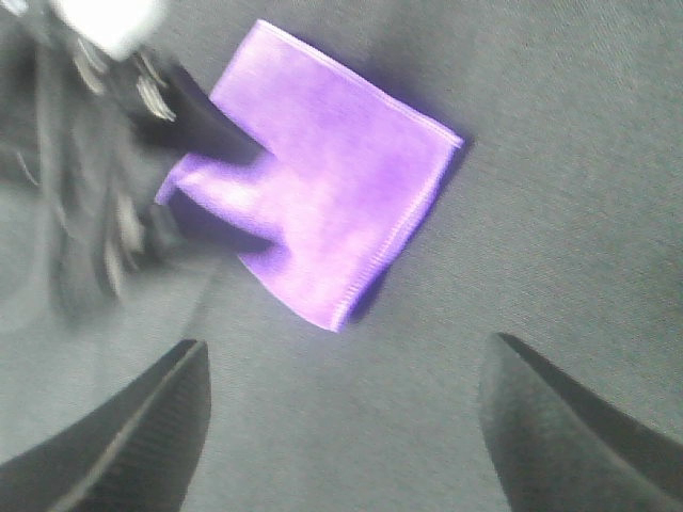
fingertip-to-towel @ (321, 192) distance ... 256 mm.
